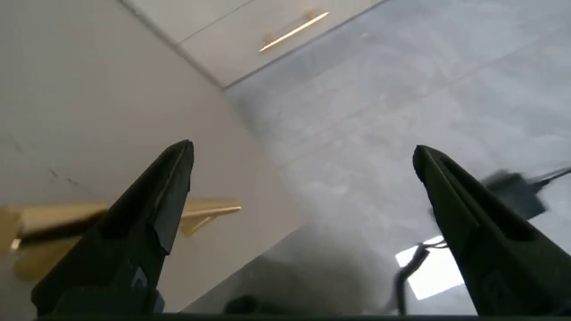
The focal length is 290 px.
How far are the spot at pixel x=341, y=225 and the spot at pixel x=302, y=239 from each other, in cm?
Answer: approx. 10.5 centimeters
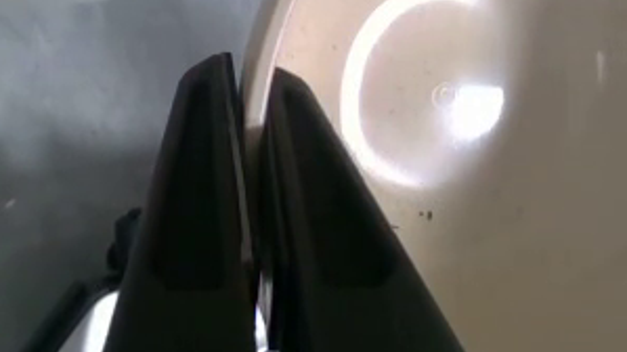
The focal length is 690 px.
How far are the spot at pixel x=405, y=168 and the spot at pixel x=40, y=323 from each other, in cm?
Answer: approx. 63.7 centimeters
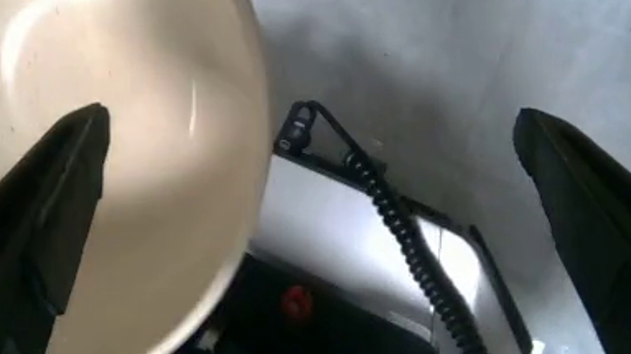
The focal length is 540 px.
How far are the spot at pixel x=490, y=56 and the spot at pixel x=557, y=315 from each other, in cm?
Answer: approx. 32.0 centimeters
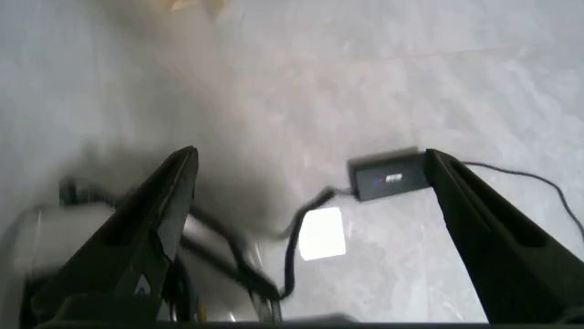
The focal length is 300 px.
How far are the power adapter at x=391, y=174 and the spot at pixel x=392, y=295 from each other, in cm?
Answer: approx. 33.5 centimeters
